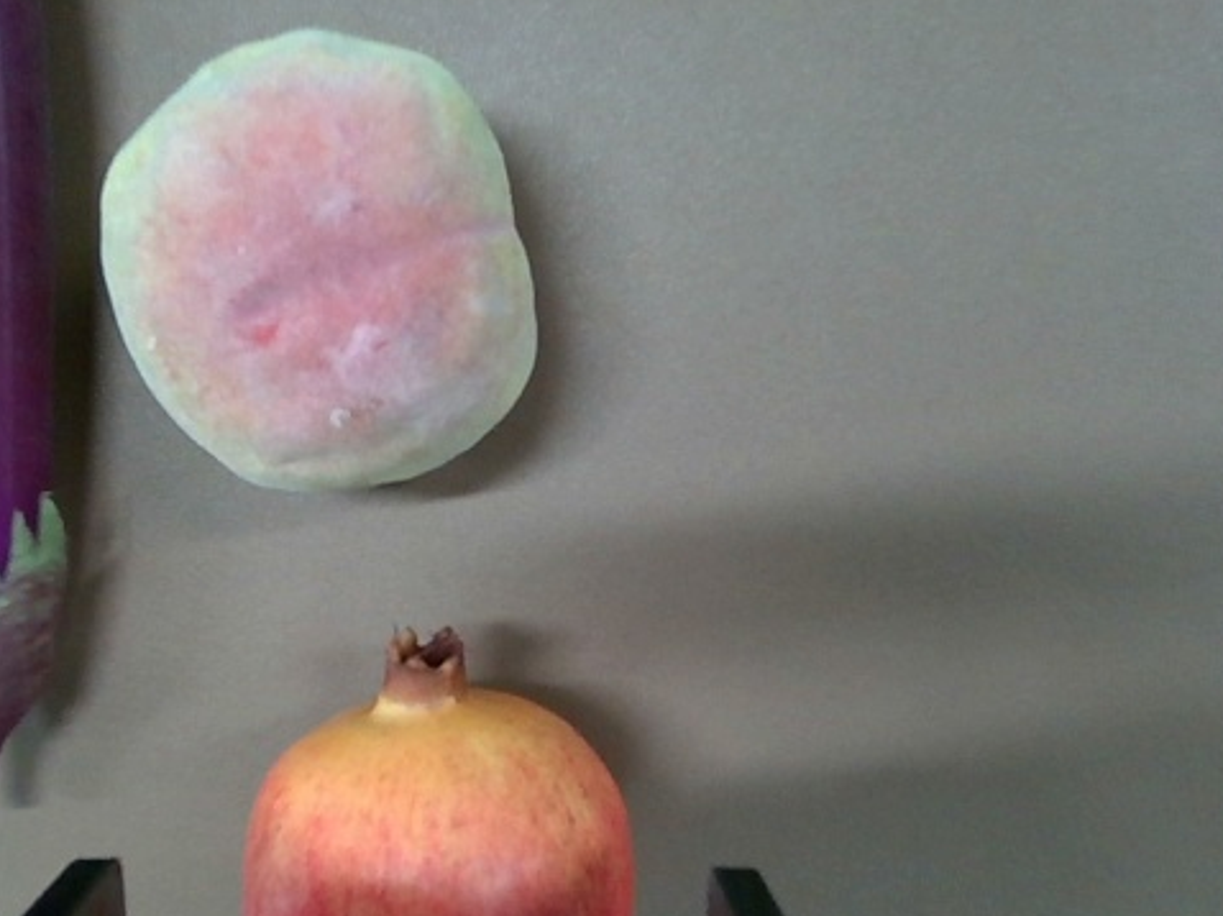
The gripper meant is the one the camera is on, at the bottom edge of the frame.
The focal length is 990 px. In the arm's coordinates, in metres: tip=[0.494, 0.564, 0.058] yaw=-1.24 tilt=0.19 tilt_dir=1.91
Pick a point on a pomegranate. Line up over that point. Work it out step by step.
Pomegranate: at (438, 901)
Spot straight below the gripper: (425, 886)
Error right in the image: about 0.003 m
Error up in the image: about 0.000 m
Image right, in the arm's axes = (cos(yaw), sin(yaw)) = (cos(-1.24), sin(-1.24)) = (0.325, -0.946)
Image up, in the arm's axes = (-sin(yaw), cos(yaw)) = (0.946, 0.325)
Move = error right * image right + error up * image up = 0.003 * (0.325, -0.946) + 0.000 * (0.946, 0.325) = (0.001, -0.003) m
Target = tip + move = (0.494, 0.564) + (0.001, -0.003) = (0.495, 0.561) m
Distance to move = sqrt(0.001^2 + (-0.003)^2) = 0.003 m
Lined up before the move (within 0.02 m)? 0.003 < 0.02, so yes
